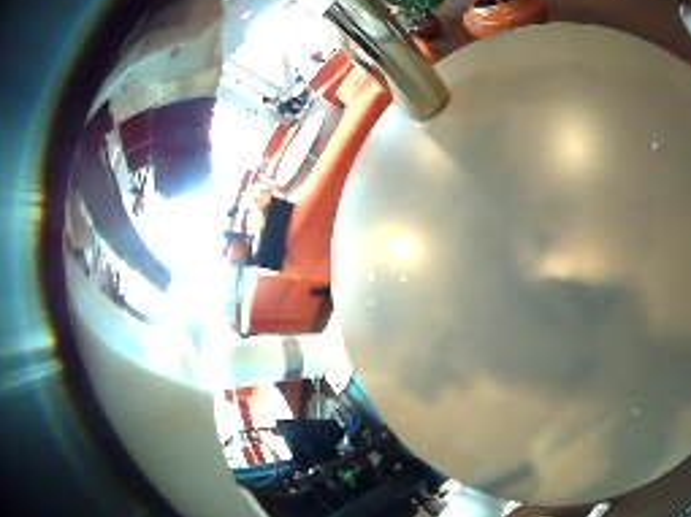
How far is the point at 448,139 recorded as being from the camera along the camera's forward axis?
0.282 meters

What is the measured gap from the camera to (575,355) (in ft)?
0.335

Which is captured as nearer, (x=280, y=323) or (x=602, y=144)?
(x=602, y=144)

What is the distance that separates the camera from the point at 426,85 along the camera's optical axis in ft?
0.883

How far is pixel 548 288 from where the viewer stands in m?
0.139

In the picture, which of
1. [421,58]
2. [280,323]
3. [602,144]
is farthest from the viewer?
[280,323]

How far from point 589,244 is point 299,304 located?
175.8 centimetres

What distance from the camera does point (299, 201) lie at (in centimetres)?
107.9

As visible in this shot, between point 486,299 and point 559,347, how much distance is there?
103 mm

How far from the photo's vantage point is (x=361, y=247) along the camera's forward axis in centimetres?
40.2

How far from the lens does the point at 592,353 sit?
3.44 inches

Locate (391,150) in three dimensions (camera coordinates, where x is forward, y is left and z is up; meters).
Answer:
(0.394, -0.084, 0.231)

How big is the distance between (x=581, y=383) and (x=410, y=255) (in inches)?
11.14

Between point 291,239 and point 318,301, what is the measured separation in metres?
0.841

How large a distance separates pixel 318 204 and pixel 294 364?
727mm

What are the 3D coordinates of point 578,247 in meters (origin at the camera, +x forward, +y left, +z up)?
(0.114, -0.233, 0.006)

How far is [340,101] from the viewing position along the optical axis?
238.5 centimetres

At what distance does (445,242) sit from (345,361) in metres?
0.380

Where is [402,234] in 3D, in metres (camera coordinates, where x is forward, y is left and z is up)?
(0.324, -0.091, 0.040)

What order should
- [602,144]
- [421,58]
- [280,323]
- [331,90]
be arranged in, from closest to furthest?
[602,144]
[421,58]
[280,323]
[331,90]

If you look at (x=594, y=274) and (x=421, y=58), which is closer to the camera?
(x=594, y=274)

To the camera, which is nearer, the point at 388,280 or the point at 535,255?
the point at 535,255

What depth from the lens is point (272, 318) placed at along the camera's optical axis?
167.1 centimetres
